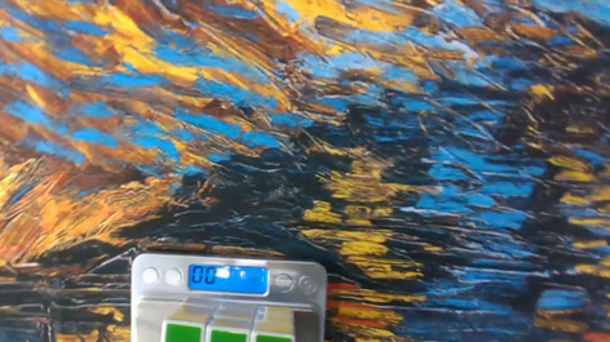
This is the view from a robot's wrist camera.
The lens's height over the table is 31.5cm.
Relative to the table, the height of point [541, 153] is 0.0cm.
